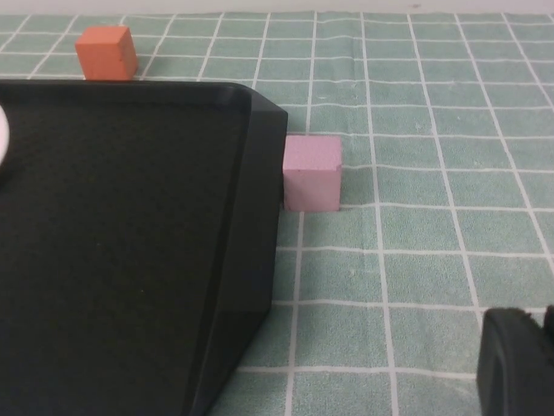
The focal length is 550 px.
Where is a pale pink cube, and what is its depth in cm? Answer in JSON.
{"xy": [313, 151], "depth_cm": 32.0}
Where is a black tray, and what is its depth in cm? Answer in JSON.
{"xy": [102, 305], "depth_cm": 27.7}
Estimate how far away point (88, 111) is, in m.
0.411
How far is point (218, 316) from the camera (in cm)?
24.5
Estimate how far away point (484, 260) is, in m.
0.303
